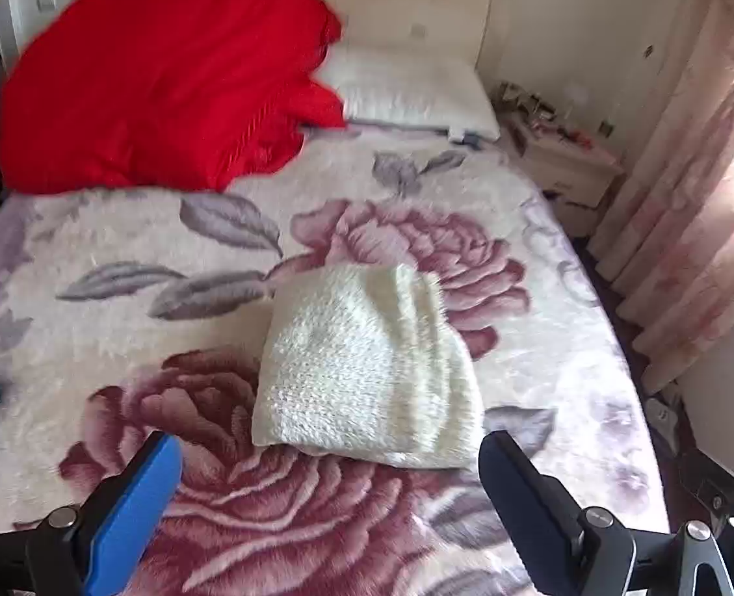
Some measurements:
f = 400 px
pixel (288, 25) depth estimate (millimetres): 834
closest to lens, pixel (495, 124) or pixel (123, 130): pixel (123, 130)
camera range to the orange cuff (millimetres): not in the image
